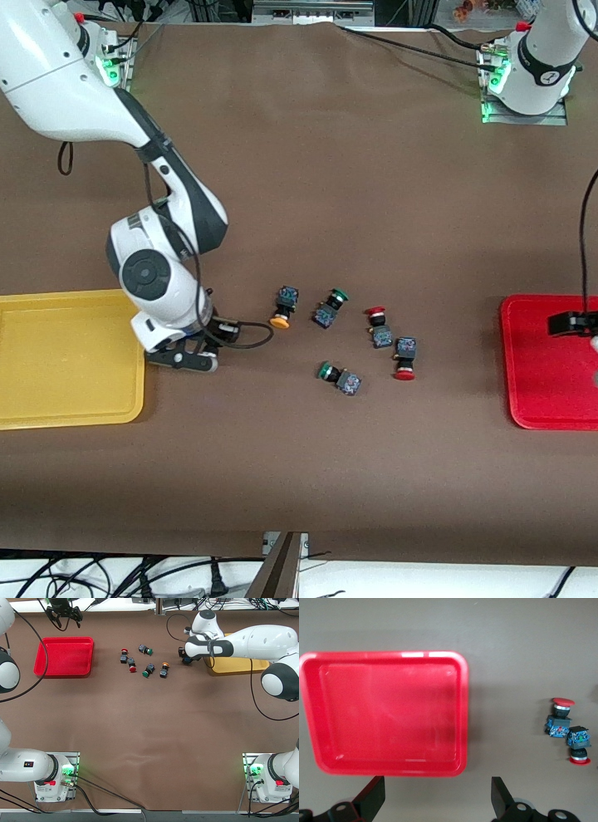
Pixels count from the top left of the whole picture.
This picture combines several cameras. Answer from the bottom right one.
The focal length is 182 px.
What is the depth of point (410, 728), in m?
0.402
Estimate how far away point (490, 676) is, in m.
0.371
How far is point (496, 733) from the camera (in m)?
0.400
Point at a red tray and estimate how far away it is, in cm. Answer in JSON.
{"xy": [383, 659], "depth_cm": 34.4}
